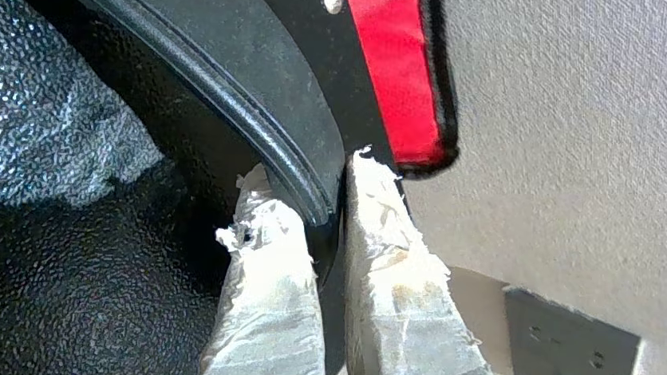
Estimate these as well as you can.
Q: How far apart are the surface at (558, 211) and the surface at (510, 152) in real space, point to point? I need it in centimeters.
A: 5.0cm.
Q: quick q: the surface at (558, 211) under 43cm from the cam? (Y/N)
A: Y.
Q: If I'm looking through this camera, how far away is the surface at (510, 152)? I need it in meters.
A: 0.308m.
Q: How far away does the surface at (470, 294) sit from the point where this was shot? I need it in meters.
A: 0.449m.
